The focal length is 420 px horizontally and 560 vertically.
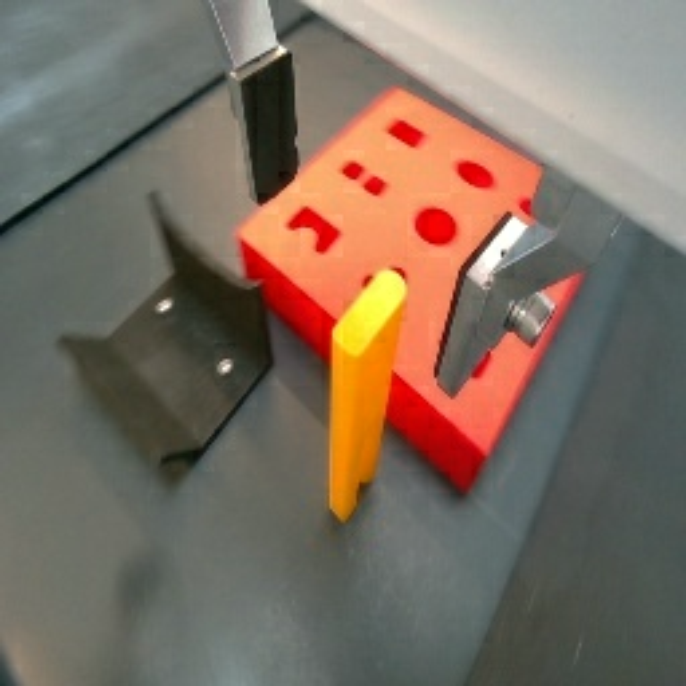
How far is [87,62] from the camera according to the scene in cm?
45.6

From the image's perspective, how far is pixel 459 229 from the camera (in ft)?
1.145

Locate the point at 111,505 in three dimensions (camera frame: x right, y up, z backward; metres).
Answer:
(-0.158, -0.086, -0.292)

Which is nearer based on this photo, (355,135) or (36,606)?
(36,606)

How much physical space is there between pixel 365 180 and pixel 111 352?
24.1 cm

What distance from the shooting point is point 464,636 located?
0.258 meters

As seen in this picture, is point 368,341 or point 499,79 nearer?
point 499,79

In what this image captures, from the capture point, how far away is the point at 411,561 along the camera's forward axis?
27.8 centimetres

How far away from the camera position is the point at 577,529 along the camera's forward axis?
258 millimetres

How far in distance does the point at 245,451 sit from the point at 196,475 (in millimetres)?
36

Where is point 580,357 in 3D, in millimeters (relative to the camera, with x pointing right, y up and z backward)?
(208, -9, -353)

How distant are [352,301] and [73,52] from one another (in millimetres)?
390

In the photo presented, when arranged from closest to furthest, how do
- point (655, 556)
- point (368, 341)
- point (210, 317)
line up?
1. point (368, 341)
2. point (655, 556)
3. point (210, 317)

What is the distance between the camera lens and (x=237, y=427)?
32.0 centimetres

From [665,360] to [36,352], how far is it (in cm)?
49.2

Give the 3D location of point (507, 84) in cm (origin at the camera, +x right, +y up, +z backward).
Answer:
(2.9, 3.3, -7.0)

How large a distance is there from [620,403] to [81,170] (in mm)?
532

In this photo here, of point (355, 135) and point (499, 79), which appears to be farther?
point (355, 135)

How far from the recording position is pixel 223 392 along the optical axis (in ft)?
1.069

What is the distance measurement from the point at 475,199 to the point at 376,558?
24.0 centimetres

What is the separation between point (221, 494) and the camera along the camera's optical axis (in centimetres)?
29.7

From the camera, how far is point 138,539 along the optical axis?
282 millimetres

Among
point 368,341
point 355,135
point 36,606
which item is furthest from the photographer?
point 355,135
